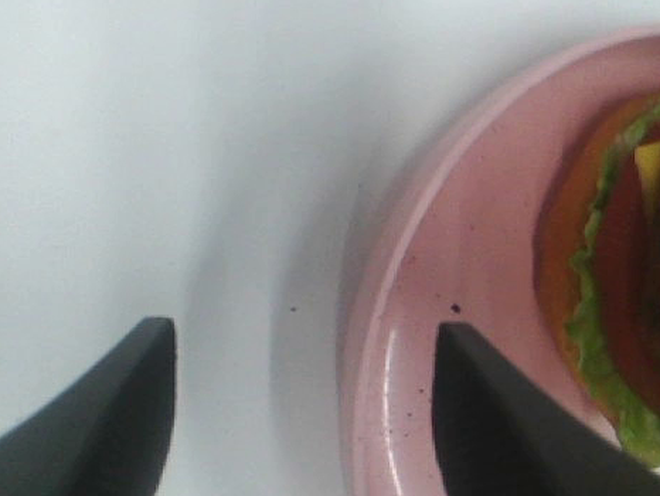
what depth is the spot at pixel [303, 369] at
Looks like 20.0 centimeters.
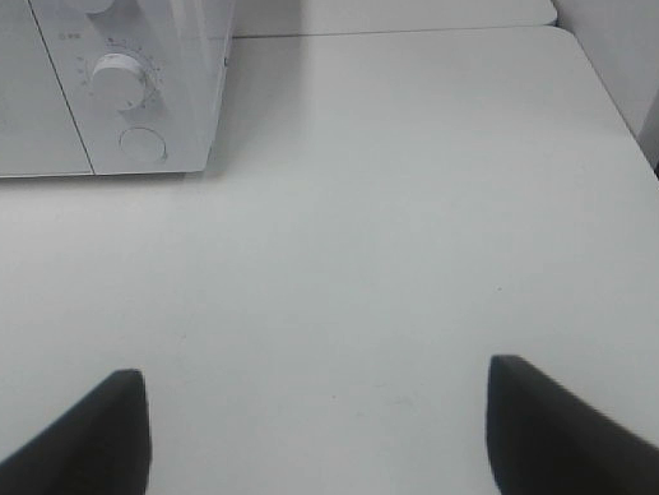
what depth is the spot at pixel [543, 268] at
Looks like 46.7 centimeters.
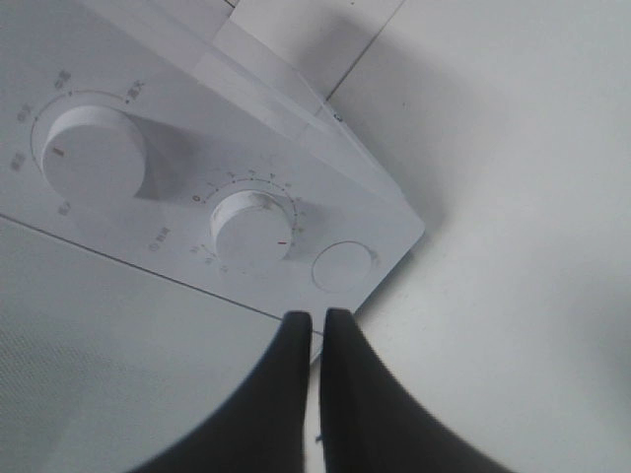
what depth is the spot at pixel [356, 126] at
Looks like 39.9 centimeters.
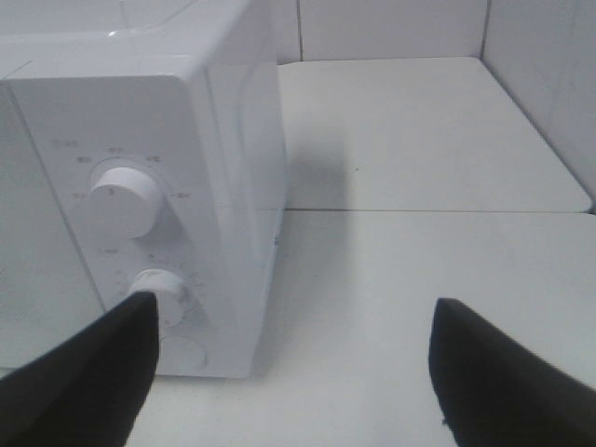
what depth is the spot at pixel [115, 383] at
Looks like 9.0 centimeters.
